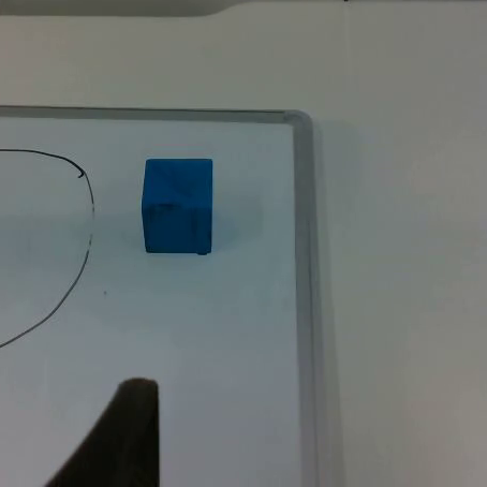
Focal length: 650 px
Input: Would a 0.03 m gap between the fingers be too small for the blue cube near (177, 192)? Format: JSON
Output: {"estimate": true}
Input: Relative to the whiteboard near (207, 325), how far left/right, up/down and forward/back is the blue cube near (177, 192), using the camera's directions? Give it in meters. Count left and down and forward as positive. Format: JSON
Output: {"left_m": 0.021, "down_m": -0.091, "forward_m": 0.012}
